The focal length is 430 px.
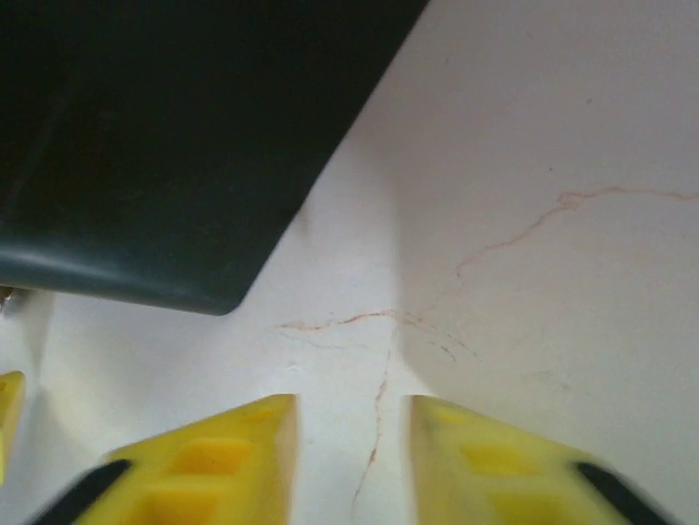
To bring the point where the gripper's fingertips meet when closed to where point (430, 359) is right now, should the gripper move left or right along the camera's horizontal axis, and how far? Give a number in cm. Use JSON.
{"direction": "right", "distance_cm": 1.9}

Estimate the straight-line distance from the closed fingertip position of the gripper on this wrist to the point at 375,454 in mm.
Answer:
18

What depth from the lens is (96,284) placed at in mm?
96

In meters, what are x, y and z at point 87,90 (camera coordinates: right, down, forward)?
(-0.046, -0.030, 0.075)

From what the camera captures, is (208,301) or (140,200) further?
(208,301)

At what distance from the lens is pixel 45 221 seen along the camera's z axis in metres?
0.08

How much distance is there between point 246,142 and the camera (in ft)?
0.34

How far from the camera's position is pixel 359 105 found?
0.13 meters

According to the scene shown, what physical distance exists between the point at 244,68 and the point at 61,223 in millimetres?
50

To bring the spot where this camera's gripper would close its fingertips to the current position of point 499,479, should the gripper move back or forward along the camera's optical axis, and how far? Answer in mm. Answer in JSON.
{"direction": "back", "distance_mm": 34}

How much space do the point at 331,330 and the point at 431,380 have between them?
0.03m

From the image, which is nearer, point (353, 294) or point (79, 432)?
point (353, 294)

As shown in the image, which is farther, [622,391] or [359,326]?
[359,326]

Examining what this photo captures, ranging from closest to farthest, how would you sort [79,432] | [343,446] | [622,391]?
[622,391]
[343,446]
[79,432]

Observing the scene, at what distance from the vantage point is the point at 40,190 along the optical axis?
0.08 metres

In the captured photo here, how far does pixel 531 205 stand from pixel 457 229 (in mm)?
18

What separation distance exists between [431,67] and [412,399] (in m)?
0.09

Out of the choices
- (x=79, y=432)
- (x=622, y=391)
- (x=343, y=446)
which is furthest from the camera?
(x=79, y=432)

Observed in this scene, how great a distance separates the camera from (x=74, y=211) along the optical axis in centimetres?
8.3

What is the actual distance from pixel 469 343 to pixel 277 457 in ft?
0.17

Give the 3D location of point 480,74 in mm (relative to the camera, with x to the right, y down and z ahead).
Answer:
(35, -49, 113)

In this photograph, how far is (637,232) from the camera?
8.8 cm

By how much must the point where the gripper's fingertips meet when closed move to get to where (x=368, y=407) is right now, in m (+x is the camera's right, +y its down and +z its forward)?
(0.004, 0.003, 0.014)

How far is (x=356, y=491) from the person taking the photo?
0.10 meters

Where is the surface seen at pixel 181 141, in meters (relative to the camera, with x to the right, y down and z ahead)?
(-0.036, -0.026, 0.093)

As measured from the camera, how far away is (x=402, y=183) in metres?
0.12

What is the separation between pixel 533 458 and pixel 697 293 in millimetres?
47
